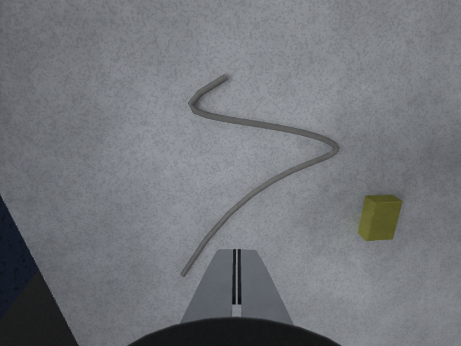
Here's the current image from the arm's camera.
Question: Relative to the hand, does the point at x=80, y=50 fall on the left or right?
[A] right
[B] left
Answer: [B]

Question: Lateral offset, tool tip to the block?
[A] 5 in to the right
[B] 5 in to the left
Answer: [A]

Question: Vertically, in the gripper's view, how far is the point at x=403, y=289 from the jaws' center line?
[A] 5 in down
[B] 5 in up
Answer: [A]

